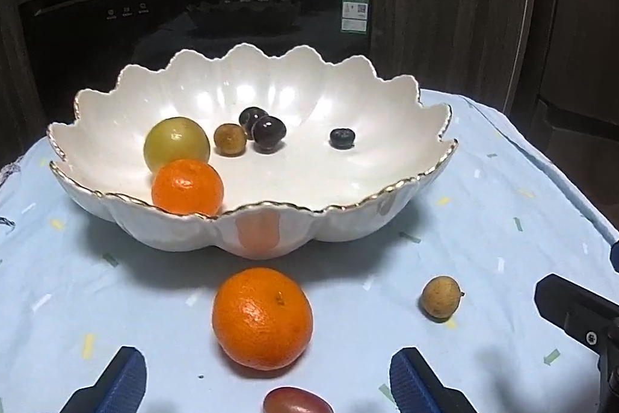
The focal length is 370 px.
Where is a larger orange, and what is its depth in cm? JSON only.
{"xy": [259, 312], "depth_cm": 14.7}
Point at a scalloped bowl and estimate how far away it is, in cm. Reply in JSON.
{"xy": [363, 176], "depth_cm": 26.3}
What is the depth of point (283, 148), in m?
0.297
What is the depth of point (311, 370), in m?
0.163
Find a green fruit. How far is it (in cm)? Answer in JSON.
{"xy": [172, 138], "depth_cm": 23.1}
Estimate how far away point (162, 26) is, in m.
0.482
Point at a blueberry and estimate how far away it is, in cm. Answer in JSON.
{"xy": [269, 130], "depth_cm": 28.1}
